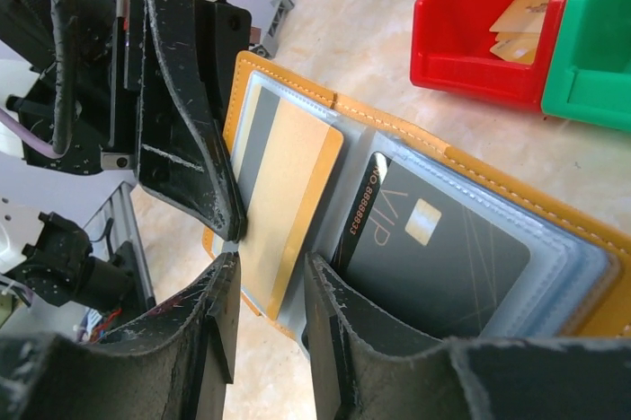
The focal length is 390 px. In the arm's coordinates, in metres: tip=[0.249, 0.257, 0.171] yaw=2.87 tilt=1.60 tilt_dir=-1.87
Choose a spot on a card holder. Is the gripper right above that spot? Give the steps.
Card holder: at (617, 311)
Spot straight below the gripper: (281, 269)
Gap right in the image ≈ 0.090 m
Gap up in the image ≈ -0.045 m
Image right, in the arm's axes = (cos(yaw), sin(yaw)) = (cos(2.87), sin(2.87)) = (-0.963, 0.268)
Image up, in the arm's axes = (-sin(yaw), cos(yaw)) = (-0.268, -0.963)
Move = gap right × image right + gap up × image up = 0.090 × (-0.963, 0.268) + (-0.045) × (-0.268, -0.963) = (-0.075, 0.067) m
Target = tip + move = (0.249, 0.257) + (-0.075, 0.067) = (0.174, 0.324) m
Distance to move = √((-0.075)² + 0.067²) = 0.101 m
Lined up (within 0.02 m)? 0.101 ≥ 0.02, so no
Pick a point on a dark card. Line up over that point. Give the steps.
Dark card: at (430, 260)
Spot straight below the gripper: (281, 269)
Gap right in the image ≈ 0.056 m
Gap up in the image ≈ -0.024 m (as if seen from straight overhead; perspective puts the point's pixel above the landing spot)
Image right, in the arm's axes = (cos(yaw), sin(yaw)) = (cos(2.87), sin(2.87)) = (-0.963, 0.268)
Image up, in the arm's axes = (-sin(yaw), cos(yaw)) = (-0.268, -0.963)
Move = gap right × image right + gap up × image up = 0.056 × (-0.963, 0.268) + (-0.024) × (-0.268, -0.963) = (-0.047, 0.038) m
Target = tip + move = (0.249, 0.257) + (-0.047, 0.038) = (0.202, 0.295) m
Distance to move = √((-0.047)² + 0.038²) = 0.060 m
Lined up to begin with (within 0.02 m)? 0.060 ≥ 0.02, so no
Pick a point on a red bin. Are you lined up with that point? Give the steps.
Red bin: at (456, 65)
Spot straight below the gripper: (281, 269)
Gap right in the image ≈ 0.099 m
Gap up in the image ≈ 0.201 m
Image right, in the arm's axes = (cos(yaw), sin(yaw)) = (cos(2.87), sin(2.87)) = (-0.963, 0.268)
Image up, in the arm's axes = (-sin(yaw), cos(yaw)) = (-0.268, -0.963)
Move = gap right × image right + gap up × image up = 0.099 × (-0.963, 0.268) + 0.201 × (-0.268, -0.963) = (-0.149, -0.167) m
Target = tip + move = (0.249, 0.257) + (-0.149, -0.167) = (0.100, 0.090) m
Distance to move = √((-0.149)² + (-0.167)²) = 0.224 m
Lined up (within 0.02 m)? 0.224 ≥ 0.02, so no
